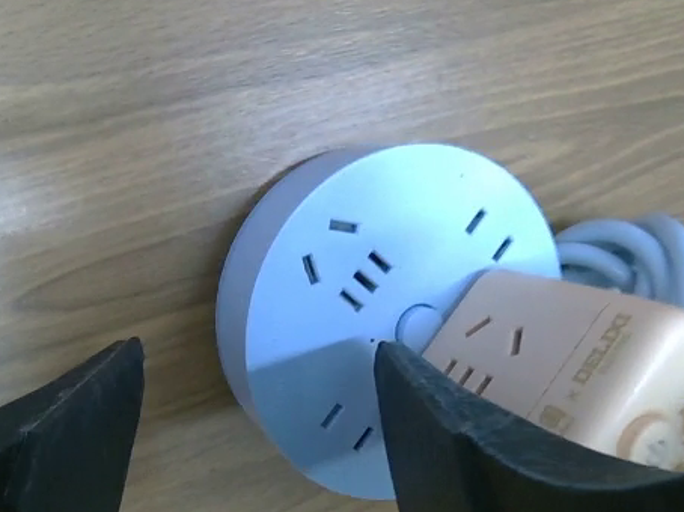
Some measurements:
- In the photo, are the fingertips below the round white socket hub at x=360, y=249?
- Yes.
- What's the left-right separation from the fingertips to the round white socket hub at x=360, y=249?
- Right: 2.6 cm.
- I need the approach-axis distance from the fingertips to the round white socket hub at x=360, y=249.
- 2.0 cm.
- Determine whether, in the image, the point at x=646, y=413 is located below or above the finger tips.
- Below.
